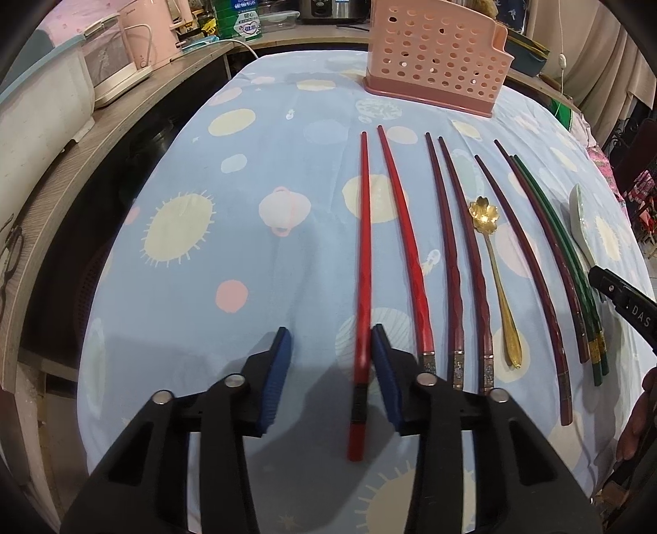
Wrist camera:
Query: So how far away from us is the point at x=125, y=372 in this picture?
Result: Close to 0.110 m.
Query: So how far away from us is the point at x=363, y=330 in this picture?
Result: Close to 0.126 m.
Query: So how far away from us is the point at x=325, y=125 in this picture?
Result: Close to 0.213 m.
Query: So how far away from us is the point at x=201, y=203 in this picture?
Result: Close to 0.169 m.
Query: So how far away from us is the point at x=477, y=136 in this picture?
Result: Close to 0.215 m.
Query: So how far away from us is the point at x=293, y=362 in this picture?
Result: Close to 0.119 m.
